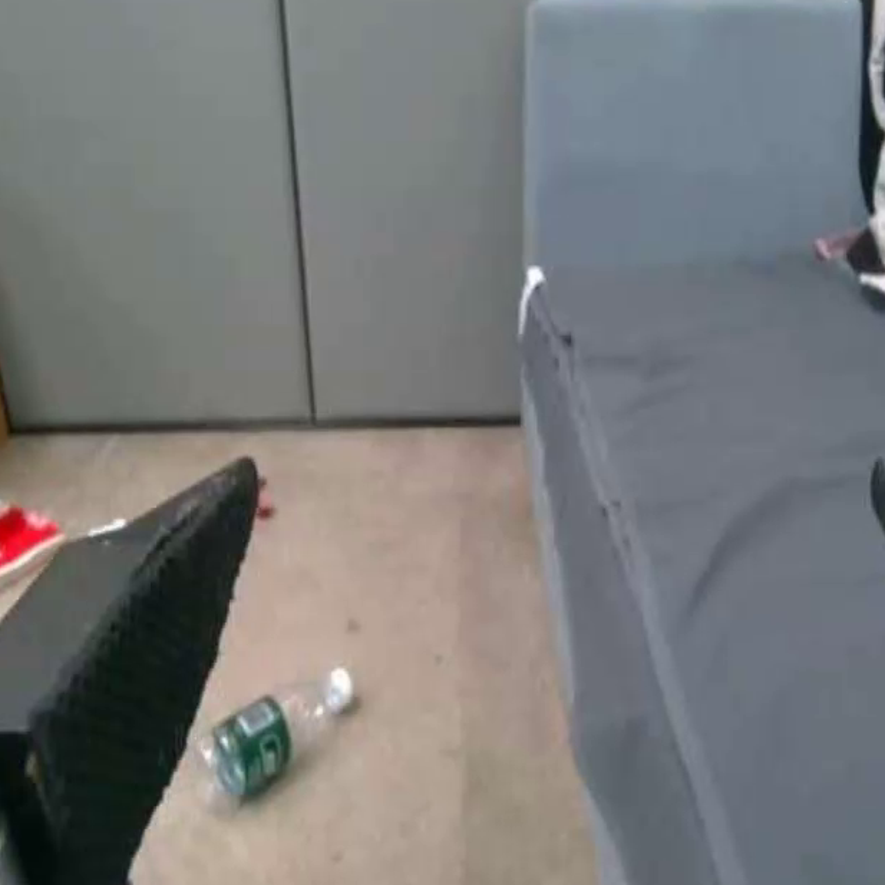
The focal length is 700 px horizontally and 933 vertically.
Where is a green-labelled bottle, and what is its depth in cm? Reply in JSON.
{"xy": [264, 739], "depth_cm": 69.3}
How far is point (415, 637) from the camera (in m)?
0.902
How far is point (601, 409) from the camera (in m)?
0.585
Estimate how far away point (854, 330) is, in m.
0.748
